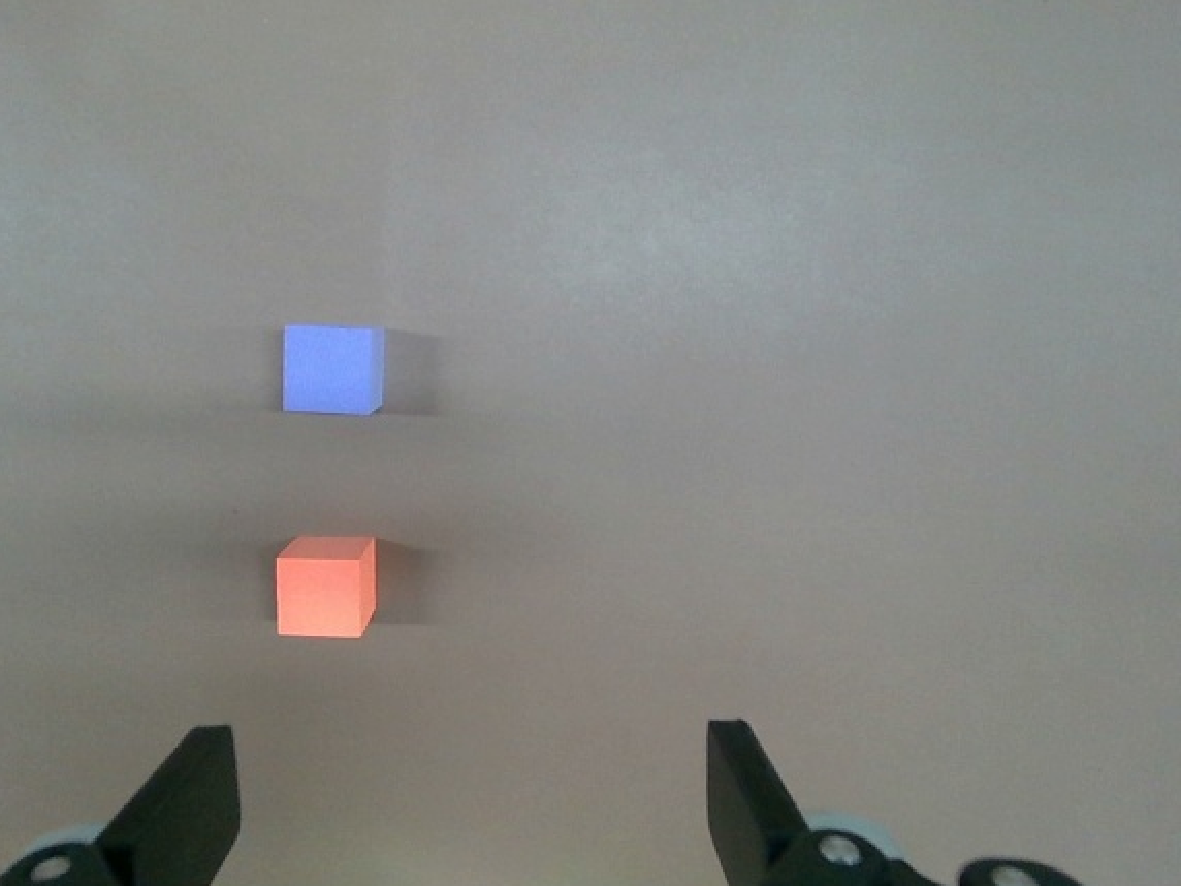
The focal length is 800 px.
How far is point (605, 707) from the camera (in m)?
0.664
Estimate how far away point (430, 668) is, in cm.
65.9
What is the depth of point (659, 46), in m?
0.572
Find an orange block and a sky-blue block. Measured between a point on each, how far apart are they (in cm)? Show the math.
Orange block: pixel (325, 575), depth: about 58.0 cm
Sky-blue block: pixel (329, 360), depth: about 55.6 cm
Offset across the image: about 15.4 cm
Depth offset = 58.0 - 55.6 = 2.4 cm
Straight-line distance = sqrt(offset across the image^2 + depth offset^2) = sqrt(15.4^2 + 2.4^2) = 15.6 cm
